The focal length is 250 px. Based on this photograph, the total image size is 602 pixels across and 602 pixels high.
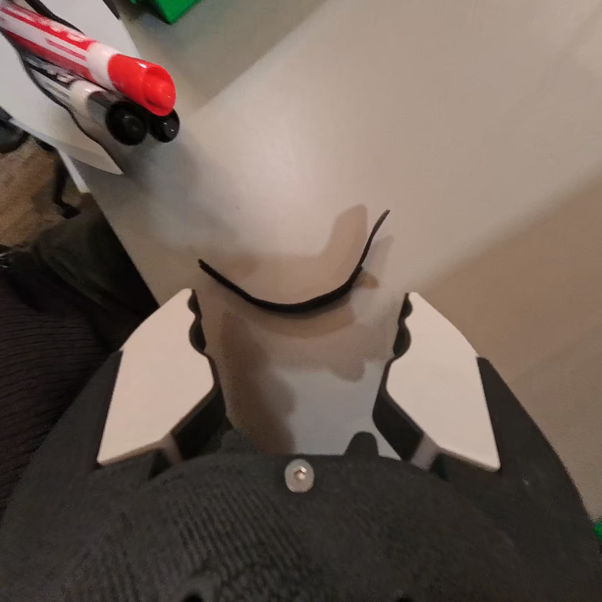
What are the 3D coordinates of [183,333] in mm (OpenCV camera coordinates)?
(-43, 12, 93)

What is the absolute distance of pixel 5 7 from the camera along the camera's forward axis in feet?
0.41

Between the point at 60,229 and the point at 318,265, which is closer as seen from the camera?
the point at 318,265

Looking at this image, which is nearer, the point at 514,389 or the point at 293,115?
the point at 514,389

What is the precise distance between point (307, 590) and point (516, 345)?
161 millimetres

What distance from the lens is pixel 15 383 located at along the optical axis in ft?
0.56

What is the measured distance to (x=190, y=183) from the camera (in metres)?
0.19

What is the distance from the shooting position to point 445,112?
170 mm

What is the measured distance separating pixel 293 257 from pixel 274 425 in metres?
0.11

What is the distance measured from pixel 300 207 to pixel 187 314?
11.2cm

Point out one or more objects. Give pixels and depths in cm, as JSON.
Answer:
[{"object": "white desk", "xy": [423, 130], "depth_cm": 17.0}, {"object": "black strap", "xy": [293, 308], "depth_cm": 16.3}]

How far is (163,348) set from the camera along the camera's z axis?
0.09 m

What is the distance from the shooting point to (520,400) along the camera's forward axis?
0.14 meters

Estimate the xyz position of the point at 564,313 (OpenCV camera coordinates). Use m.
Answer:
(0.147, 0.007, 0.141)

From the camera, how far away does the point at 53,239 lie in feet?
0.93

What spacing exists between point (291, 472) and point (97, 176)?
0.867ft

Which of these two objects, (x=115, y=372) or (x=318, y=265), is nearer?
(x=115, y=372)

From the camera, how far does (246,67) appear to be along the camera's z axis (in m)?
0.20
